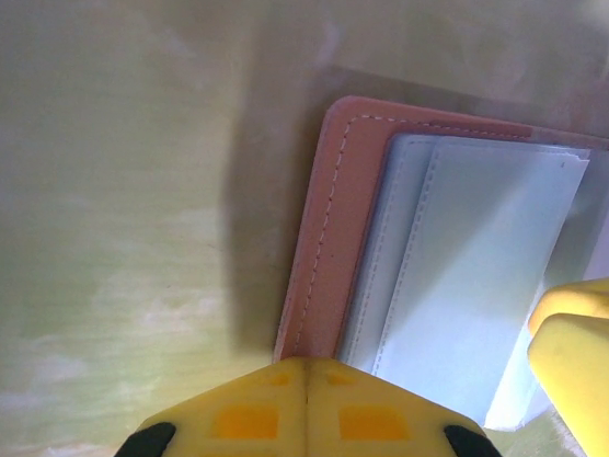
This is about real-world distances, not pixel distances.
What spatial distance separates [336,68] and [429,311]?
0.06 metres

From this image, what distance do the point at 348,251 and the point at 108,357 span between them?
4.9 cm

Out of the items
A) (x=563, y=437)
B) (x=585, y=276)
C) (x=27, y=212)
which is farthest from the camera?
(x=563, y=437)

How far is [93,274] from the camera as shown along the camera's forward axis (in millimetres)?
67

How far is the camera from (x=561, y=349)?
10.0 cm

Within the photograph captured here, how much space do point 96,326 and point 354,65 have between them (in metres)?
0.06

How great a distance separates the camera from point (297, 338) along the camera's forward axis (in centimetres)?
9.1

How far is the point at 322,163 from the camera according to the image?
79mm

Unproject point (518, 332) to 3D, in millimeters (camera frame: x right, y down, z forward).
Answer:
(66, 32, 134)

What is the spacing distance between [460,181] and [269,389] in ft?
0.20

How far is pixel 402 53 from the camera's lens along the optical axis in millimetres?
81

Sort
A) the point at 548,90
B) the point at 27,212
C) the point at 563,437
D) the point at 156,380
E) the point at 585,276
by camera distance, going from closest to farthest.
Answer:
the point at 27,212
the point at 156,380
the point at 548,90
the point at 585,276
the point at 563,437

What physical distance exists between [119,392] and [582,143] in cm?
13.6

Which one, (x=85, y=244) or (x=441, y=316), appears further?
(x=441, y=316)

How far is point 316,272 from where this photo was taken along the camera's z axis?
87 mm

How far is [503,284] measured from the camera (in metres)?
0.12

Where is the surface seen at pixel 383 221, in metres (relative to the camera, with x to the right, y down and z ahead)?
(0.017, -0.001, 0.090)

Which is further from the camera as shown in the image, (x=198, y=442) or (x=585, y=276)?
(x=585, y=276)

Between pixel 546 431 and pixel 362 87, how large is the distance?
0.21 metres

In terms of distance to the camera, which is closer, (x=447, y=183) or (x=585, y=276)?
(x=447, y=183)

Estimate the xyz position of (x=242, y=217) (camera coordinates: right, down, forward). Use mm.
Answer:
(-11, -2, 77)

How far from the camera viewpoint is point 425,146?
8.8cm

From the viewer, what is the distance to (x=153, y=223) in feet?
0.23
